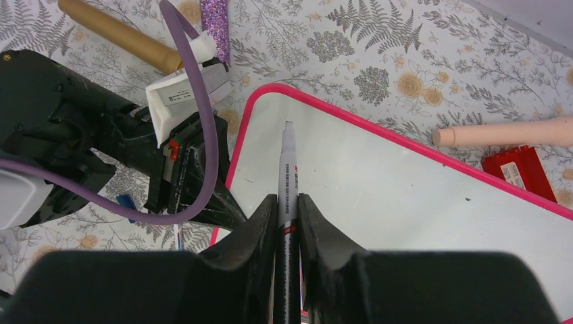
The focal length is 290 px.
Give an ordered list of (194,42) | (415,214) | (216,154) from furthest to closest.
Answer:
(415,214) → (194,42) → (216,154)

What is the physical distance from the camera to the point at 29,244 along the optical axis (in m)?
0.39

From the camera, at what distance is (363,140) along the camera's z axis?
21.9cm

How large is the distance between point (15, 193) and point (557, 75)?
72.2cm

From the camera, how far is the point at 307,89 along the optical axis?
1.454 feet

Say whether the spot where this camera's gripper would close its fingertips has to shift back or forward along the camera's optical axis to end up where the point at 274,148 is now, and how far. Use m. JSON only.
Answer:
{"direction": "forward", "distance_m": 0.094}

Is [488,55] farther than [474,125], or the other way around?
[488,55]

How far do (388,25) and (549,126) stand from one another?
28.2 cm

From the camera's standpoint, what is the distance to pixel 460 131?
425 mm

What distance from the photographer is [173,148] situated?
23.6cm

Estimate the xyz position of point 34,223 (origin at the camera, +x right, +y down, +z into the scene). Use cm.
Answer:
(-22.3, 5.1, 25.3)

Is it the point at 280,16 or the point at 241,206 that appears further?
the point at 280,16

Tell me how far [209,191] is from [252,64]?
1.048ft

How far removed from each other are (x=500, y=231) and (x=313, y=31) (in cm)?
36.9

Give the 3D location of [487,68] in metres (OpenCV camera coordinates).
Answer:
(0.324, -0.158, 0.472)

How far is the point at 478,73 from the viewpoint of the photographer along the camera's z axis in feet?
1.54

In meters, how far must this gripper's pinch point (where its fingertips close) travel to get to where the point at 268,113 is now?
0.10

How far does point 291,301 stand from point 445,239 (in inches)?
8.17

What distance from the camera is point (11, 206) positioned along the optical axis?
0.715 feet

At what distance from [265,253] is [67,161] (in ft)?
0.80

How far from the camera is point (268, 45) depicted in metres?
0.45

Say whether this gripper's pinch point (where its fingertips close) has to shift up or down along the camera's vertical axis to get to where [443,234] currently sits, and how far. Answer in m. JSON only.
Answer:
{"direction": "down", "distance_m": 0.042}

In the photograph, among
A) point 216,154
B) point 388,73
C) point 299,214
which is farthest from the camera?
point 388,73

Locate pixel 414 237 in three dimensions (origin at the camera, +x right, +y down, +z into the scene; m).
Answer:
(0.113, 0.065, 0.262)

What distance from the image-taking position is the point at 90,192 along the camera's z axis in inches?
8.61

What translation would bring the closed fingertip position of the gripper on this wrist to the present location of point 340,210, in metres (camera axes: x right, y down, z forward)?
(0.048, 0.023, 0.116)

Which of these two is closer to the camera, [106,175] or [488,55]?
[106,175]
